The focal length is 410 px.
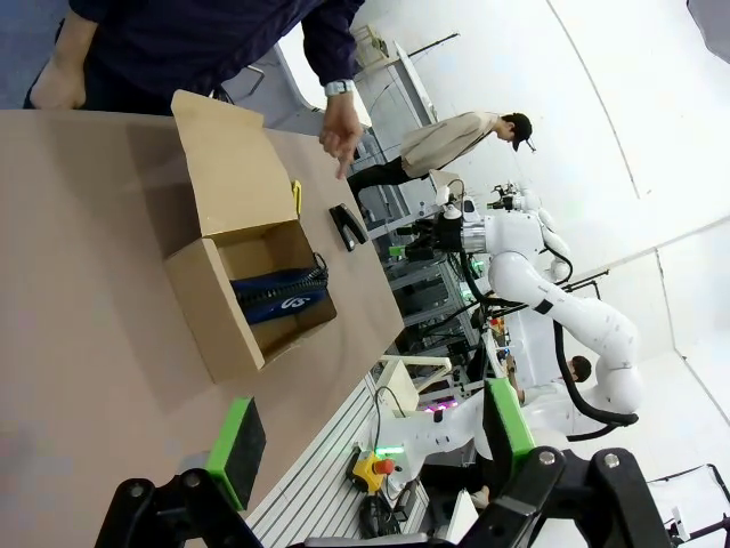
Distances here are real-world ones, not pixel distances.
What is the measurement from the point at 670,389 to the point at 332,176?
3.883m

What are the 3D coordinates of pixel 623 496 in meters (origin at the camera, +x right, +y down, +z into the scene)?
(0.060, 0.051, 0.074)

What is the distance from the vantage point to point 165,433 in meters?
0.431

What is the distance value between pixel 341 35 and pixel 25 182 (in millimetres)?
583

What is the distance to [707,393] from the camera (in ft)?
8.855

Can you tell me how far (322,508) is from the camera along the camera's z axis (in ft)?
2.684

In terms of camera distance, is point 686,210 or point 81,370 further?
point 686,210

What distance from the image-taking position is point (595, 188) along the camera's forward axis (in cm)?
365.4

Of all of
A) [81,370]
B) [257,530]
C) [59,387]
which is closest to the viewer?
[59,387]

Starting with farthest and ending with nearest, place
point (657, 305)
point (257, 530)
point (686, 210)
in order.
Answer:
point (657, 305), point (686, 210), point (257, 530)

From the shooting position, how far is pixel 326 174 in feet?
3.492

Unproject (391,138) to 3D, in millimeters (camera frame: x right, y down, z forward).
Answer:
(273, -1514, 4275)

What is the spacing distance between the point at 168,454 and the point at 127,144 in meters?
0.420

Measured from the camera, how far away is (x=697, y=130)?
2992 mm

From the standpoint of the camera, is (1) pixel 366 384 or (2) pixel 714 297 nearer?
(1) pixel 366 384

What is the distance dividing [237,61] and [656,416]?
3.974 m

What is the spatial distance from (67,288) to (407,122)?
419.8 cm

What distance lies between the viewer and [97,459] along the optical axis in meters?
0.339

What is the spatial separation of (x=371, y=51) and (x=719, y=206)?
4071 millimetres

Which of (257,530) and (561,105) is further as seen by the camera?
(561,105)

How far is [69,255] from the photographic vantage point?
38.3 cm

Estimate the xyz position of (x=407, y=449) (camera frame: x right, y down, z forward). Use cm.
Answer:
(10.9, 44.6, 103.1)

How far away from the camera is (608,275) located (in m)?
3.815
